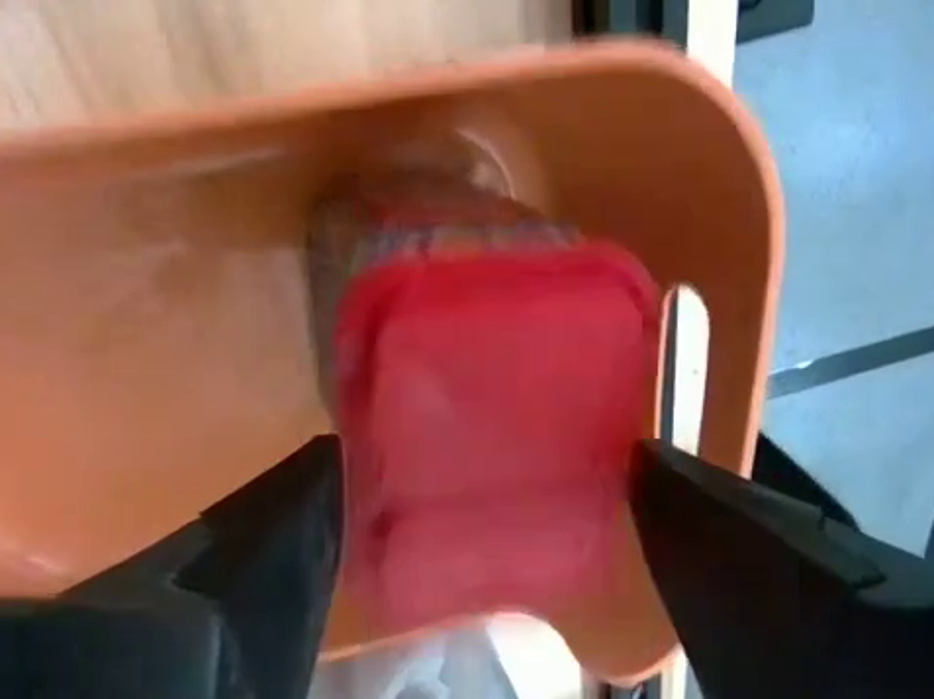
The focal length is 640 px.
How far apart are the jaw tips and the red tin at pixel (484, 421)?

0.014 metres

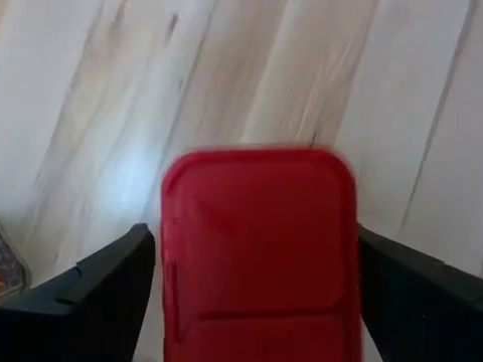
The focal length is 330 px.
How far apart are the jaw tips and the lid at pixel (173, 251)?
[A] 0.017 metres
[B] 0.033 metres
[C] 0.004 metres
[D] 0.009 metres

[B]

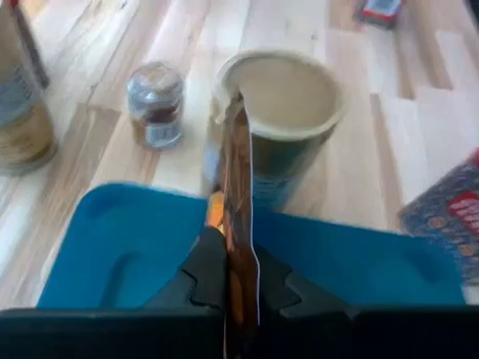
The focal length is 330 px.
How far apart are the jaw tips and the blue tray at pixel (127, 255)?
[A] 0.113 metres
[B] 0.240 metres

[A]

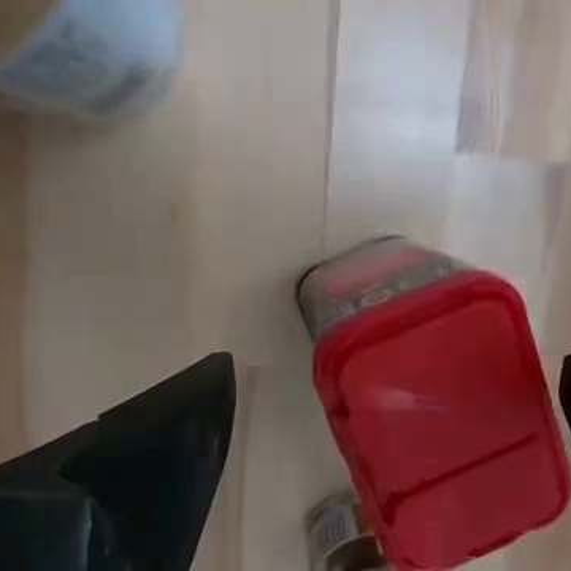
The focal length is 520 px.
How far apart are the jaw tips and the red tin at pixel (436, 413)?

0.011 metres

